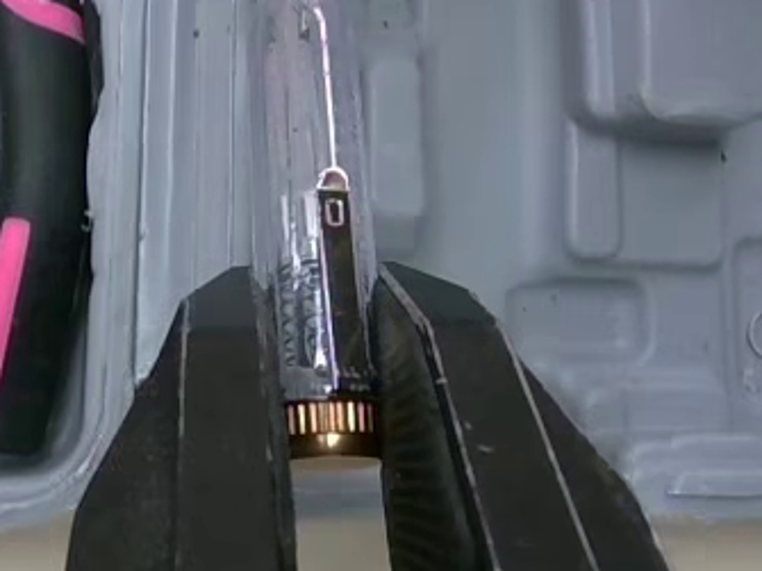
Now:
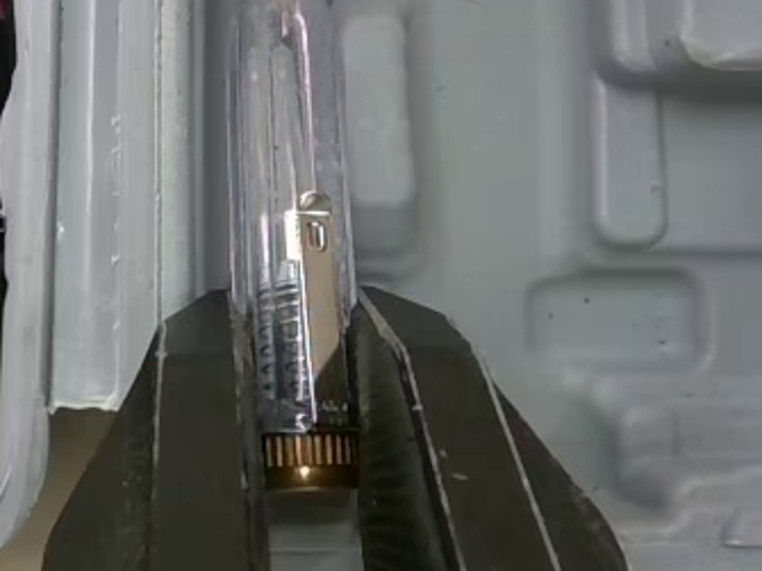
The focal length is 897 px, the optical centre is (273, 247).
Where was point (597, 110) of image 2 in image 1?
[569, 147]
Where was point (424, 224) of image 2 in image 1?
[434, 235]
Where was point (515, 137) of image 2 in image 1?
[507, 167]
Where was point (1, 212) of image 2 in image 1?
[88, 214]
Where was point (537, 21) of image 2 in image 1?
[527, 73]
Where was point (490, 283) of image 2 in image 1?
[484, 284]
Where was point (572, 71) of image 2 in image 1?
[553, 115]
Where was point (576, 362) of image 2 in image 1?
[549, 350]
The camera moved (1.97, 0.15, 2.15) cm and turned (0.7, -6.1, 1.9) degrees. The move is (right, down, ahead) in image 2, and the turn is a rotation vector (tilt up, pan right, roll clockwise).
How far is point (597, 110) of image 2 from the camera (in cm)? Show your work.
In image 1: (569, 147)
Lens distortion: small
With the camera's turn undone = (569, 147) rotated by (-0.7, 6.1, -1.9) degrees = (675, 142)
Disparity in x = 675 - 597 = 78 px
Pixels from centre = 675 - 273 = 402 px
Depth = (focal length × move right - pixels from centre × move ahead) / disparity = (897 × 1.97 - 402 × 2.15) / 78 = (1767.09 - 864.3) / 78 = 902.79 / 78 = 11.6 cm
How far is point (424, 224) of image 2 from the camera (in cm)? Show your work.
In image 1: (434, 235)
Lens distortion: small
With the camera's turn undone = (434, 235) rotated by (-0.7, 6.1, -1.9) degrees = (535, 239)
Disparity in x = 535 - 424 = 111 px
Pixels from centre = 535 - 273 = 262 px
Depth = (focal length × move right - pixels from centre × move ahead) / disparity = (897 × 1.97 - 262 × 2.15) / 111 = (1767.09 - 563.3) / 111 = 1203.79 / 111 = 10.8 cm
